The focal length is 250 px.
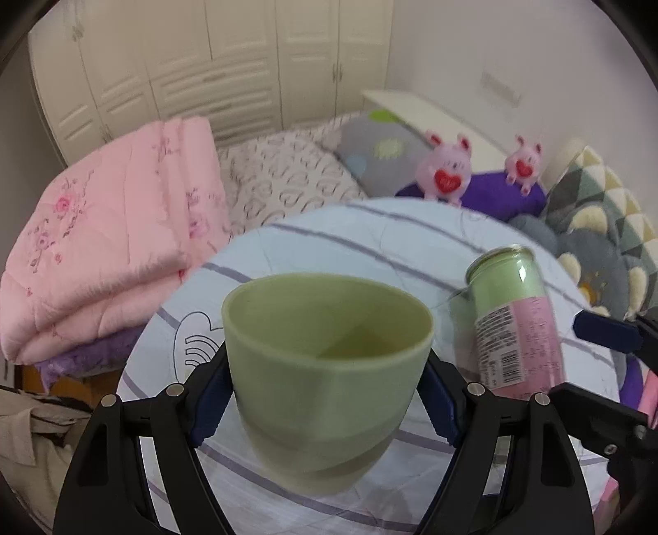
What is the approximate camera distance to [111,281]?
40.7 centimetres

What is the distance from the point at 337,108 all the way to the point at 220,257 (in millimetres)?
1761

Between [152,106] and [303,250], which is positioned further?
[152,106]

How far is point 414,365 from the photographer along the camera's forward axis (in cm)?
7.0

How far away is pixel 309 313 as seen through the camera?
0.107 metres

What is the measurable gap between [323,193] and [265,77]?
1011 mm

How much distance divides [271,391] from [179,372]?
0.133 metres

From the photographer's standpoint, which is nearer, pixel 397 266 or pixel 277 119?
pixel 397 266

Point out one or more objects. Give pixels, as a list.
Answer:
- green cup [325, 358]

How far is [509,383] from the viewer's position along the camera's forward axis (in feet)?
0.367

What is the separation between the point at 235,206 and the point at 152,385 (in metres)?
0.796

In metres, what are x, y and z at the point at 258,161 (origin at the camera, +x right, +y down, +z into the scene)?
(-0.291, -0.488, 1.029)

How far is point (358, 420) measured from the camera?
0.066 meters

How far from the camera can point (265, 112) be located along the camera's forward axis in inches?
54.77

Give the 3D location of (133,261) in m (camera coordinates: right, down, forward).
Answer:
(-0.409, -0.021, 0.431)

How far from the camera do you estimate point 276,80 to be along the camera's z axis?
1233mm

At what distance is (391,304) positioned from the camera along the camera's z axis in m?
0.103

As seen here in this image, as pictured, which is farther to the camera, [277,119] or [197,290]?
[277,119]
